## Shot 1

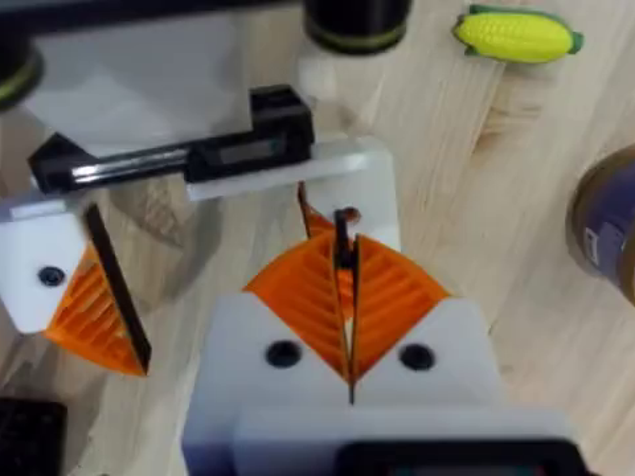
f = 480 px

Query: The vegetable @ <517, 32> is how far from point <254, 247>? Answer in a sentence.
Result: The distance is about 26.0 centimeters.
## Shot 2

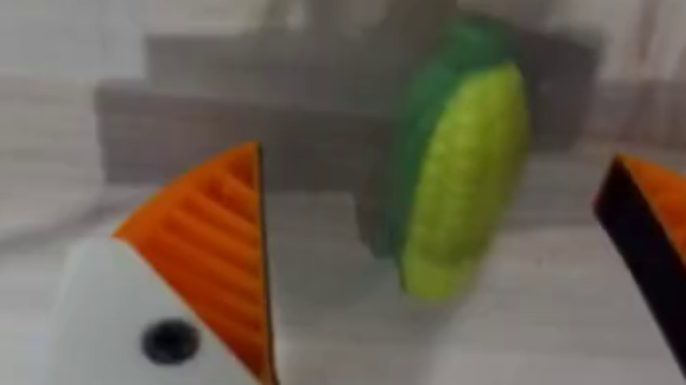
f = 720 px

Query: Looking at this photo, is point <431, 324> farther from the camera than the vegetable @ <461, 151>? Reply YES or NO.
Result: YES
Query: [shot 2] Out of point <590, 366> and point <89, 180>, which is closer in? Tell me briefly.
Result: Point <89, 180>, it seems.
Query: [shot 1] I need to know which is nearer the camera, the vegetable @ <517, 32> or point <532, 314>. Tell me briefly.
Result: The vegetable @ <517, 32>, I think.
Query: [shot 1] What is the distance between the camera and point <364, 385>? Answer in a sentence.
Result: I'd say 14.0 centimeters.
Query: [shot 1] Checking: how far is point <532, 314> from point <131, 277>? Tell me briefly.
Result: Estimated: 37.9 centimeters.
